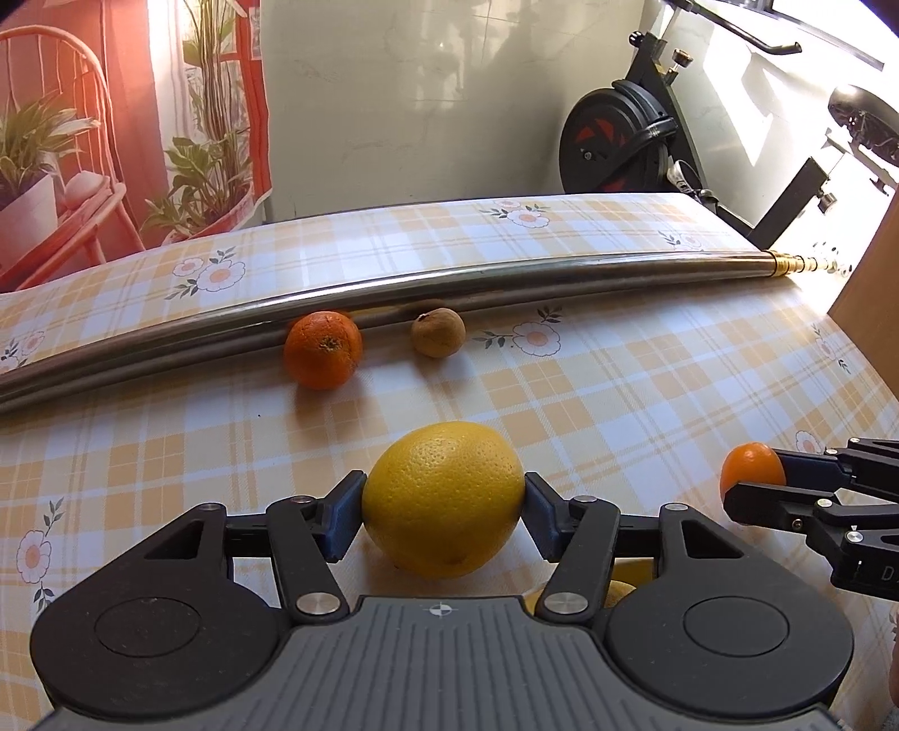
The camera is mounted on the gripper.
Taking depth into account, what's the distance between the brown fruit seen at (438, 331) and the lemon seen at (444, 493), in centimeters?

11.5 cm

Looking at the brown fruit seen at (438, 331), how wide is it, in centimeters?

2.9 cm

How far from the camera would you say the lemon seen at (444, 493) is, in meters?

0.119 m

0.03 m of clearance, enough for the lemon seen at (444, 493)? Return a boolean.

false

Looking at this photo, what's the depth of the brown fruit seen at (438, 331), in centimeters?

21.8 cm

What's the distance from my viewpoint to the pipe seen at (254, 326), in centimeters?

21.1 cm

